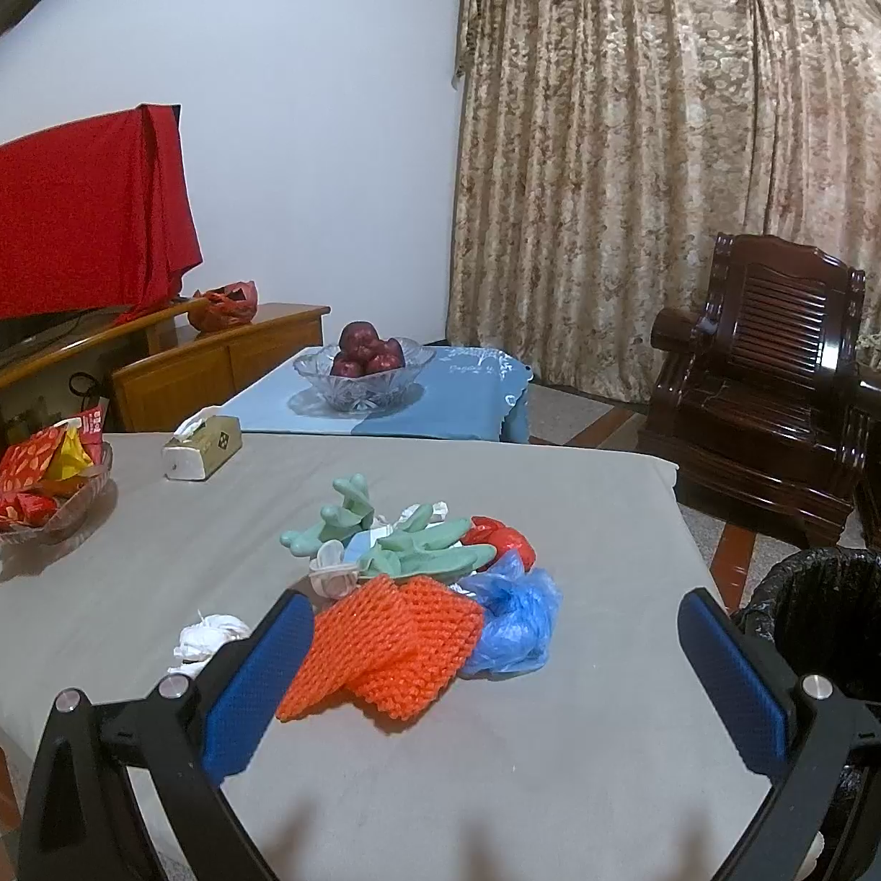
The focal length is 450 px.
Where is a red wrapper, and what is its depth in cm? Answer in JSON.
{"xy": [502, 538], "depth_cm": 41.9}
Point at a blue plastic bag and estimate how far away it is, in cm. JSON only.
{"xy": [512, 624], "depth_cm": 32.4}
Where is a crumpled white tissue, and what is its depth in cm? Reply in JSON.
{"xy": [206, 635], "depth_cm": 28.8}
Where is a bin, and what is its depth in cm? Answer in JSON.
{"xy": [862, 628], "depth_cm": 38.7}
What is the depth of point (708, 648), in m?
0.089
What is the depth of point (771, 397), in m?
1.487
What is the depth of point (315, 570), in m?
0.317
